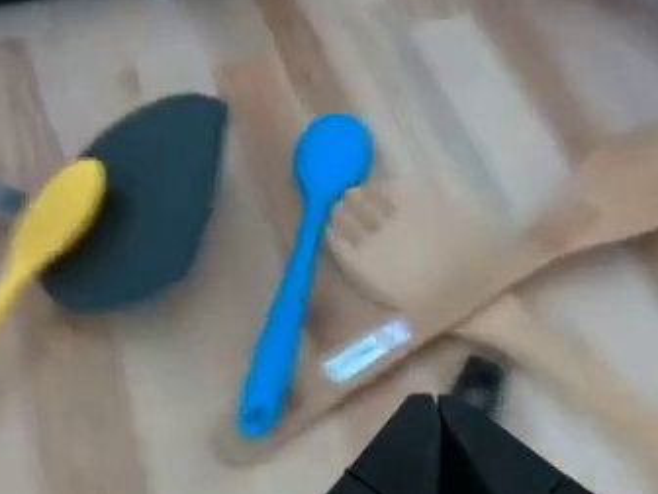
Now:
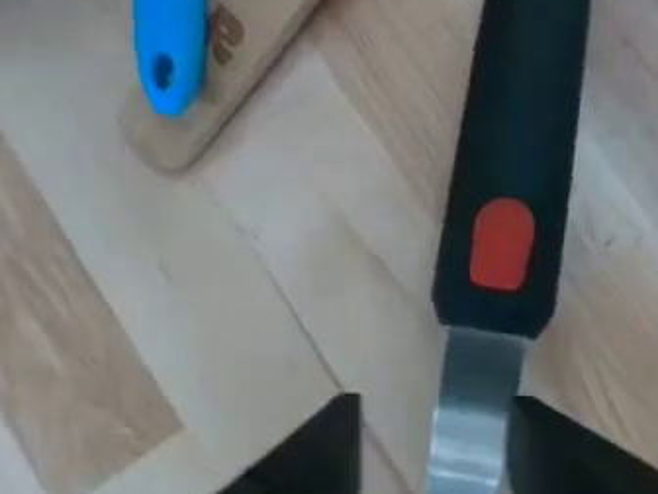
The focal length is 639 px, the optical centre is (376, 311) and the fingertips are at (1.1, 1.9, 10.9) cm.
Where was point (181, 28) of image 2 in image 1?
[273, 396]
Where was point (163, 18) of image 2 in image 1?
[265, 388]
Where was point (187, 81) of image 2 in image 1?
[264, 423]
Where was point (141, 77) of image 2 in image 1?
[239, 416]
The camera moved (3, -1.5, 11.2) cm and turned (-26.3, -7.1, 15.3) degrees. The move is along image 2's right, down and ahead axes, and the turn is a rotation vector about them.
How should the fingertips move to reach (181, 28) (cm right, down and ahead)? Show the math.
Same point in image 1: (273, 396)
Lens distortion: small
Corrected for the turn = (273, 396) rotated by (26.3, 7.1, -15.3) degrees = (337, 113)
Shift in x = 337 - 181 = 156 px
Pixels from centre = 337 - 376 = -39 px
Depth = (focal length * move right - pixels from centre * move ahead) / shift = (639 * 3 - (-39) * 11.2) / 156 = (1917 - (-436.8)) / 156 = 2353.8 / 156 = 15.1 cm
Right of the camera = (x - centre x) * depth / focal length = (181 - 376) * 15.1 / 639 = -4.6 cm
Down from the camera = (y - centre y) * depth / focal length = (28 - 311) * 15.1 / 639 = -6.7 cm
From the fingertips = (right, down, depth) - fingertips = (-4.6, -6.7, 15.1) - (1.1, 1.9, 10.9) = (-5.7, -8.6, 4.2) cm
Would the fingertips close on that exact spot? no
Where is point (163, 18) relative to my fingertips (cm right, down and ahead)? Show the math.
Same point in image 1: (265, 388)
Lens distortion: small
Corrected for the turn = (265, 388) rotated by (26.3, 7.1, -15.3) degrees = (327, 107)
Shift in x = 327 - 163 = 164 px
Pixels from centre = 327 - 376 = -49 px
Depth = (focal length * move right - pixels from centre * move ahead) / shift = (639 * 3 - (-49) * 11.2) / 164 = (1917 - (-548.8)) / 164 = 2465.8 / 164 = 15.0 cm
Right of the camera = (x - centre x) * depth / focal length = (163 - 376) * 15.0 / 639 = -5.0 cm
Down from the camera = (y - centre y) * depth / focal length = (18 - 311) * 15.0 / 639 = -6.9 cm
From the fingertips = (right, down, depth) - fingertips = (-5.0, -6.9, 15.0) - (1.1, 1.9, 10.9) = (-6.1, -8.8, 4.1) cm
Would the fingertips close on that exact spot? no
